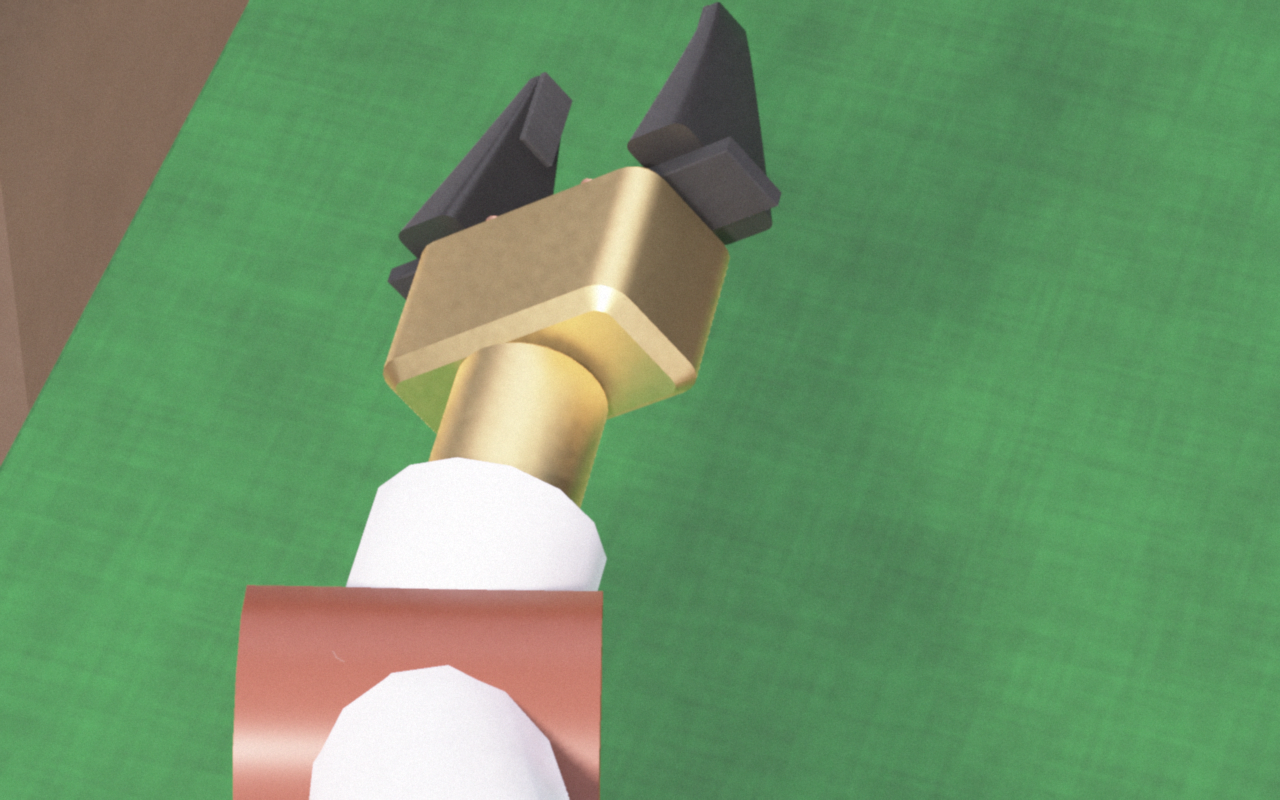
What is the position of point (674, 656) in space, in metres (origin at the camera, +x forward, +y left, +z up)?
(1.656, -0.012, -0.087)

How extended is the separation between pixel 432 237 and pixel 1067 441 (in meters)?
0.419

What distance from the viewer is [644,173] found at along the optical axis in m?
1.309

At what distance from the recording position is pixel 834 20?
186.5 centimetres

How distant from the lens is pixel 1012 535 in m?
1.694

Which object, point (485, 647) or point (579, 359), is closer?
point (485, 647)

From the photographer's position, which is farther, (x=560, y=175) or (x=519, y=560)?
(x=560, y=175)

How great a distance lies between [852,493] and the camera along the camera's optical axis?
1.706 meters

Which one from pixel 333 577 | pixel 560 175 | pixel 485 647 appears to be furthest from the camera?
pixel 560 175

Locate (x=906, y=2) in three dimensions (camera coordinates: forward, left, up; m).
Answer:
(1.872, -0.102, 0.152)

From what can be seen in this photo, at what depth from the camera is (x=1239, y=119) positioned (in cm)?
183.2

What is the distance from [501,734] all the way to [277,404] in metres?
0.582

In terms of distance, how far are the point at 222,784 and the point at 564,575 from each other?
39.9 cm

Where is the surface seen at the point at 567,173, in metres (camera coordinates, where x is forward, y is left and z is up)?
(1.808, 0.027, 0.084)

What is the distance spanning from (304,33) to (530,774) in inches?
29.79

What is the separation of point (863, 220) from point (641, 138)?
0.484 metres

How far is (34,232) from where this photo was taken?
2.564 m

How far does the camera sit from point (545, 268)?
1.302 meters

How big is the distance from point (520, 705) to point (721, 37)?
0.245m

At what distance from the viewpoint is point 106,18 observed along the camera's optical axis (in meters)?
2.596

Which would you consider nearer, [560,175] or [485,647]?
[485,647]

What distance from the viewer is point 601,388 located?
1300 millimetres

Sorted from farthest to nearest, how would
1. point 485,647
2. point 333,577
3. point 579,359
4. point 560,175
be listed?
point 560,175
point 333,577
point 579,359
point 485,647
